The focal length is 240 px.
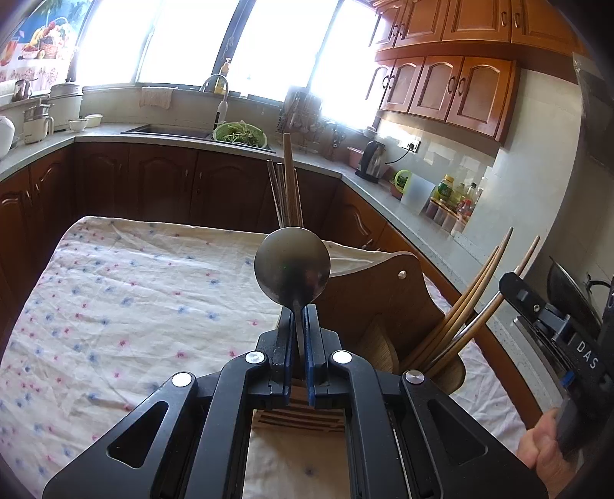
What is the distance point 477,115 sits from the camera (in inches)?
25.00

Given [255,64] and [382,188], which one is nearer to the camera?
[382,188]

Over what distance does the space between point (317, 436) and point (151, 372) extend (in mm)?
179

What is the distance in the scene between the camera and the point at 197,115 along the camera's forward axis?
4.044ft

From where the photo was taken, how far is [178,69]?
3.807 ft

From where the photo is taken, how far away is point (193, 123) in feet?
4.12

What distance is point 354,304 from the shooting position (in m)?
0.17

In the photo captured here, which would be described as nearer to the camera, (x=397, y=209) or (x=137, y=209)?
(x=397, y=209)

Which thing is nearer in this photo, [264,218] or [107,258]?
[107,258]

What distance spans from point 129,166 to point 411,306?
119.3cm

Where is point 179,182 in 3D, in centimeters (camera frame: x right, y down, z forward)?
(-53.8, -32.2, 98.0)

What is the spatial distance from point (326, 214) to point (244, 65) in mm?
1227

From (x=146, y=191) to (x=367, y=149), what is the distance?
1.15 m

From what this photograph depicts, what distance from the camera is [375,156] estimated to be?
46.56 inches

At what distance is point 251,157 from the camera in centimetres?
100.9

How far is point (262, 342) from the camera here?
91mm

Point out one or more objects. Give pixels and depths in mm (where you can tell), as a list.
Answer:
- sink (168, 130)
- wooden utensil holder (383, 295): 163 mm
- wok (567, 279)
- flowered white cloth (126, 292): 253 mm
- metal spoon (292, 265): 102 mm

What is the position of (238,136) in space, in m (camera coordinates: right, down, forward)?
(-0.307, -0.621, 1.148)
